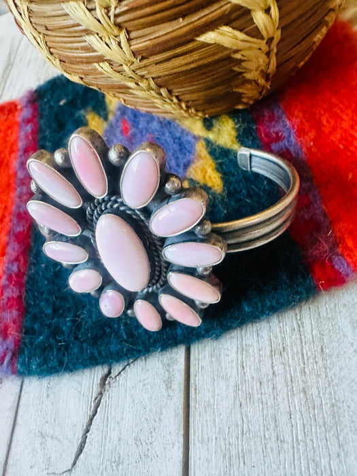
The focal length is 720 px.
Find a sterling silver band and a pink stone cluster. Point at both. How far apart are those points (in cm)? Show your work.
Sterling silver band: pixel (269, 216), depth ≈ 18.9 cm
Pink stone cluster: pixel (122, 235), depth ≈ 18.5 cm
Gap across the image ≈ 3.9 cm
Depth gap = 18.9 − 18.5 = 0.4 cm
Distance = √(gap across the image² + depth gap²) = √(3.9² + 0.4²) = 3.9 cm
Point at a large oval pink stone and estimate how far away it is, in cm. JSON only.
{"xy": [122, 252], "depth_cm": 18.8}
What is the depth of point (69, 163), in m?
0.19
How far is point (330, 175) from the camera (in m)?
0.22
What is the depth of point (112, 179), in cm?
18.5
